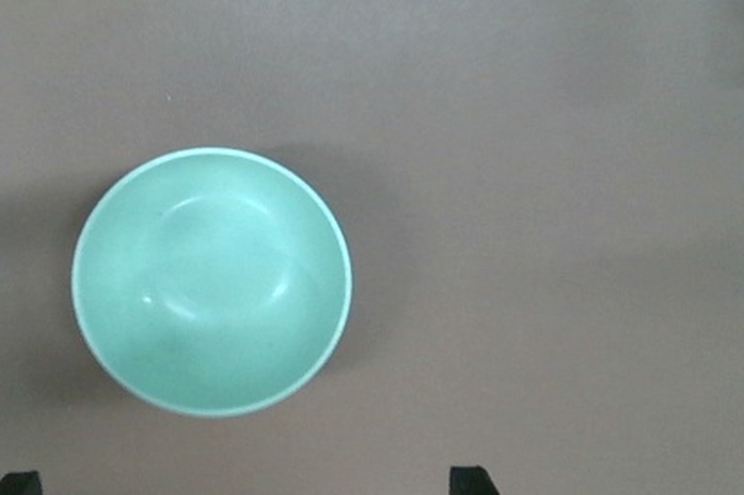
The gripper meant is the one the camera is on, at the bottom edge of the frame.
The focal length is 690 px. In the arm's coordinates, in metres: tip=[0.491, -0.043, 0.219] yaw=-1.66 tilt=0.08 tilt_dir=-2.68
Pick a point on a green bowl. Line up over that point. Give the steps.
Green bowl: pixel (210, 276)
Spot straight below the gripper: (251, 272)
Gap right in the image ≈ -0.022 m
Gap up in the image ≈ -0.002 m
Image right, in the arm's axes = (cos(yaw), sin(yaw)) = (cos(-1.66), sin(-1.66)) = (-0.089, -0.996)
Image up, in the arm's axes = (-sin(yaw), cos(yaw)) = (0.996, -0.089)
Move = gap right × image right + gap up × image up = -0.022 × (-0.089, -0.996) + (-0.002) × (0.996, -0.089) = (0.000, 0.022) m
Goal = tip + move = (0.491, -0.043) + (0.000, 0.022) = (0.491, -0.021) m
Length of the move = √(0.000² + 0.022²) = 0.022 m
Lined up to begin with (within 0.02 m)? 0.022 ≥ 0.02, so no
